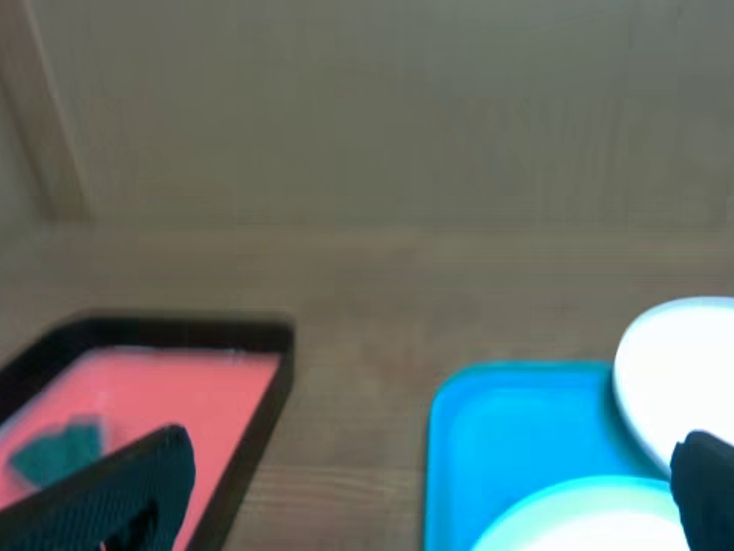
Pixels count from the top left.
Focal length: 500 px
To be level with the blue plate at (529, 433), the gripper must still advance 17.3 centimeters.
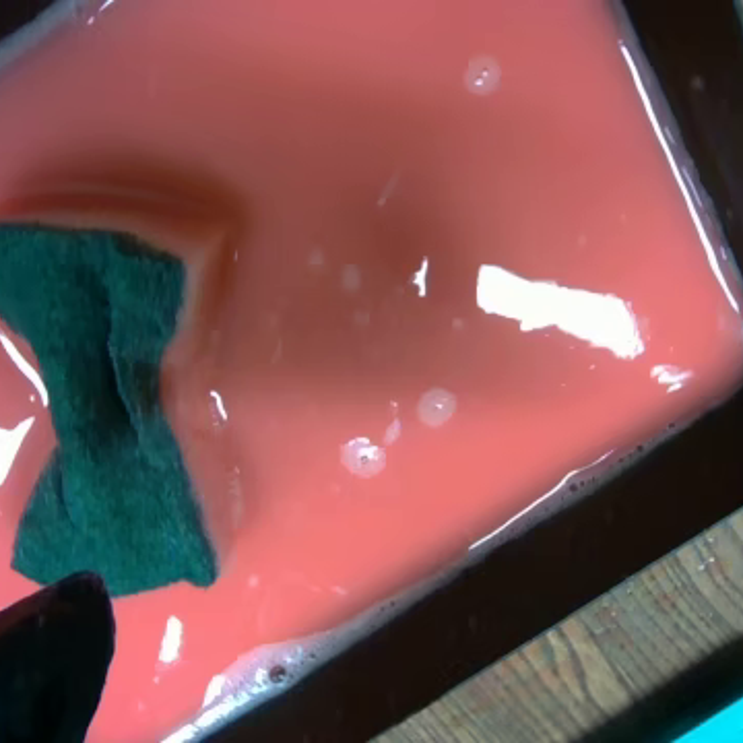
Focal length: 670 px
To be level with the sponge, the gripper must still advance 6.2 centimeters.
